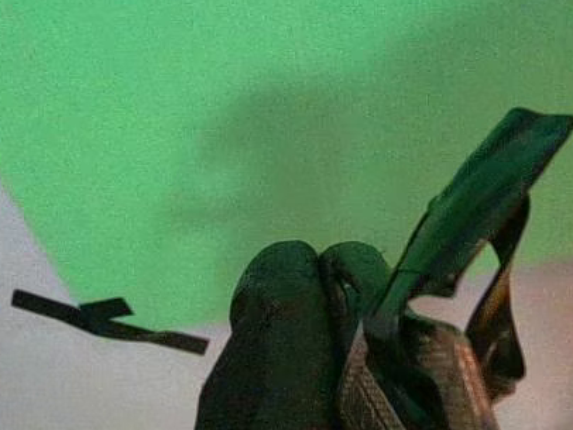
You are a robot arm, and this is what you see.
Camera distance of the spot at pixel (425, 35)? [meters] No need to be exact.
0.23 m
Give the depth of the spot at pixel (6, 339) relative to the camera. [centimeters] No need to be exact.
29 cm
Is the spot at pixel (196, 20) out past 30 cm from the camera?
nope
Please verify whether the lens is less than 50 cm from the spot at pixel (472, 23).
yep
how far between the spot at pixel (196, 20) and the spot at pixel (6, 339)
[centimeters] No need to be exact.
19 cm
